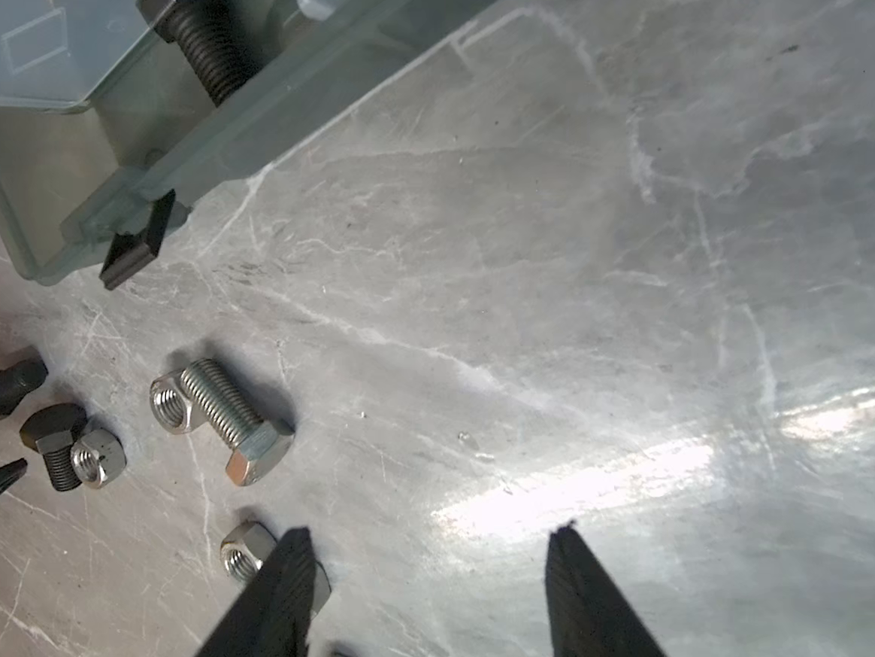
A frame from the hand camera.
Estimate how much forward motion is left before the fingertips draw even with the longer silver hex-head bolt at (231, 414). No need to be exact.
=> 4 in.
How far laterally do the gripper fingers have to travel to be aligned with the longer silver hex-head bolt at (231, 414)? No need to be exact.
=> 3 in left.
